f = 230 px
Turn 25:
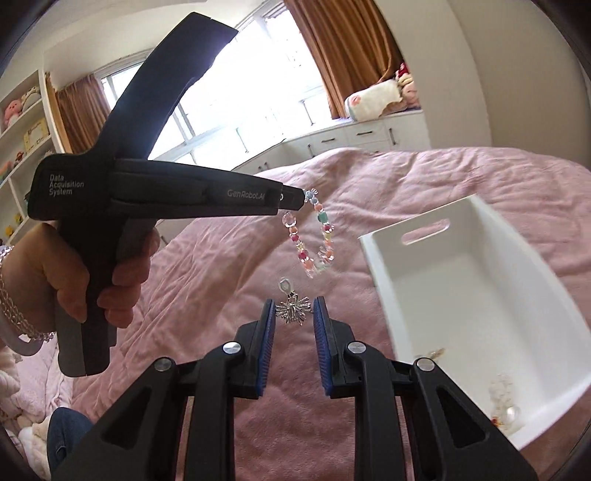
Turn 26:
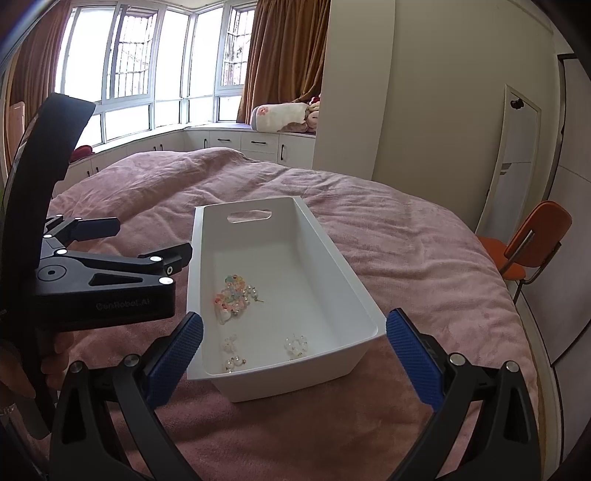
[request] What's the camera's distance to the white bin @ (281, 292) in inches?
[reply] 13.7
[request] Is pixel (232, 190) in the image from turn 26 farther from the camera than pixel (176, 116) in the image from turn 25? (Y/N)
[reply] N
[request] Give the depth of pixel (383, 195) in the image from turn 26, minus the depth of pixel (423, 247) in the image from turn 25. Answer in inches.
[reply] 15.8
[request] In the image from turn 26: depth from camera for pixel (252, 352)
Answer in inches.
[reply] 10.4
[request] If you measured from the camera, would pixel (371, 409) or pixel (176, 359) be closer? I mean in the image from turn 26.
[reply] pixel (176, 359)
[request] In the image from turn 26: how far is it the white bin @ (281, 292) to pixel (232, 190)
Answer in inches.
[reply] 15.6
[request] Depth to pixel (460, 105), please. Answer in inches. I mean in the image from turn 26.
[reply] 34.8
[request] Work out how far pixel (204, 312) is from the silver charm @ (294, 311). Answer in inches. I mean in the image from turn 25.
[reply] 14.0
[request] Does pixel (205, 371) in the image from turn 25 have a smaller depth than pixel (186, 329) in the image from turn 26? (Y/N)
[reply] Y
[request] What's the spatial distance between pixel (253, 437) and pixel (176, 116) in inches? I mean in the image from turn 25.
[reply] 102.2
